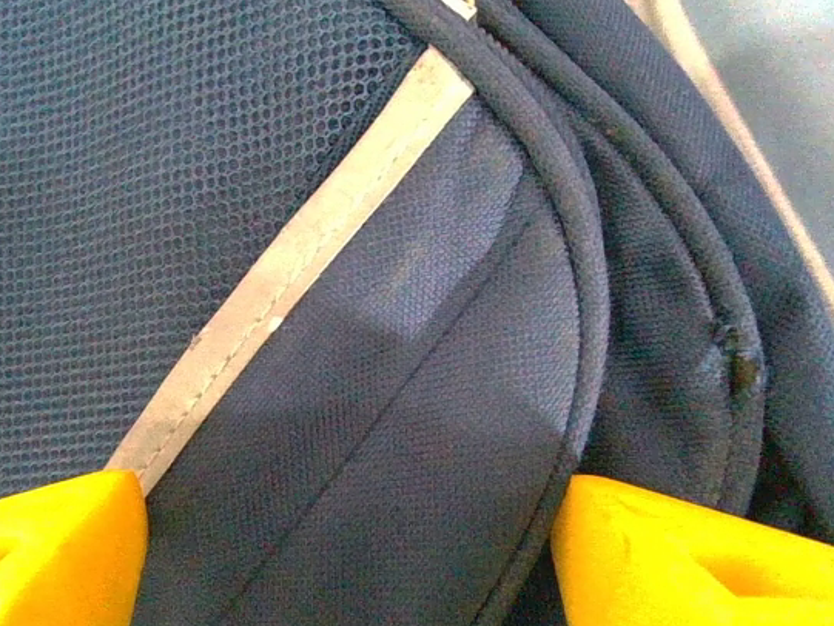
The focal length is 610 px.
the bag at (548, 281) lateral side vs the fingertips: right
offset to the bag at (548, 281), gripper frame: right 31 mm; up 32 mm; forward 16 mm
